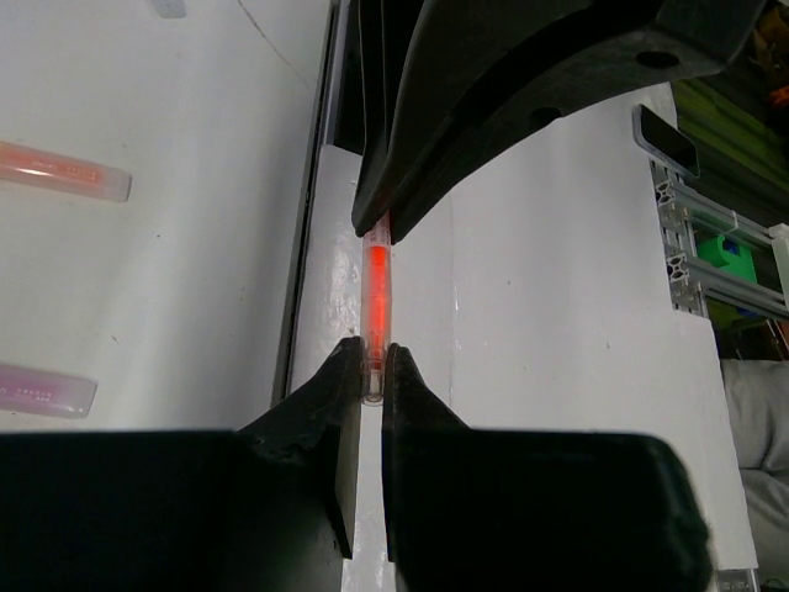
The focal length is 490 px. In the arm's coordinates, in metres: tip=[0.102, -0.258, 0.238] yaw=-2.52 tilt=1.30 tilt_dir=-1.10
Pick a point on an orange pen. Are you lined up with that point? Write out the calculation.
Orange pen: at (376, 247)
Spot straight below the gripper: (235, 431)
Offset right in the image ≈ 0.002 m
Offset up in the image ≈ 0.038 m
Image right, in the arm's axes = (cos(yaw), sin(yaw)) = (cos(-2.52), sin(-2.52)) = (-0.813, -0.582)
Image up, in the arm's axes = (-sin(yaw), cos(yaw)) = (0.582, -0.813)
Move = offset right * image right + offset up * image up = 0.002 * (-0.813, -0.582) + 0.038 * (0.582, -0.813) = (0.020, -0.032) m
Target = tip + move = (0.102, -0.258) + (0.020, -0.032) = (0.122, -0.290) m
Length of the move = sqrt(0.020^2 + (-0.032)^2) = 0.038 m
Lined up (within 0.02 m)? 0.038 >= 0.02, so no
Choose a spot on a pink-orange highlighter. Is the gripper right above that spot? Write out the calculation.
Pink-orange highlighter: at (22, 165)
Spot straight below the gripper: (235, 431)
Offset right in the image ≈ -0.157 m
Offset up in the image ≈ 0.155 m
Image right, in the arm's axes = (cos(yaw), sin(yaw)) = (cos(-2.52), sin(-2.52)) = (-0.813, -0.582)
Image up, in the arm's axes = (-sin(yaw), cos(yaw)) = (0.582, -0.813)
Move = offset right * image right + offset up * image up = -0.157 * (-0.813, -0.582) + 0.155 * (0.582, -0.813) = (0.218, -0.035) m
Target = tip + move = (0.102, -0.258) + (0.218, -0.035) = (0.320, -0.293) m
Length of the move = sqrt(0.218^2 + (-0.035)^2) = 0.221 m
Lined up (within 0.02 m)? 0.221 >= 0.02, so no
